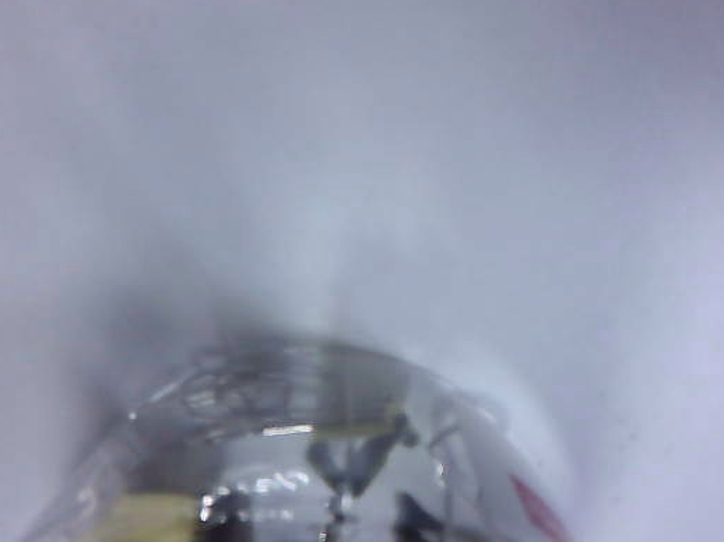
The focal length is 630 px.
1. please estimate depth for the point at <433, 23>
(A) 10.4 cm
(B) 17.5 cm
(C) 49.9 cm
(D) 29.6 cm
(A)
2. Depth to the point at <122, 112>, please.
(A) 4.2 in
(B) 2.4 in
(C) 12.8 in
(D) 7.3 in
(A)
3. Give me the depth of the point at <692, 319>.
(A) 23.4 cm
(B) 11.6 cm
(B)
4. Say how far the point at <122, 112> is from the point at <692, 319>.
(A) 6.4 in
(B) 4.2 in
(B)
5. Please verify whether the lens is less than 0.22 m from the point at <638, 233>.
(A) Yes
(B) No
(A)
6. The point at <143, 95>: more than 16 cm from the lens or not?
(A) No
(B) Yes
(A)
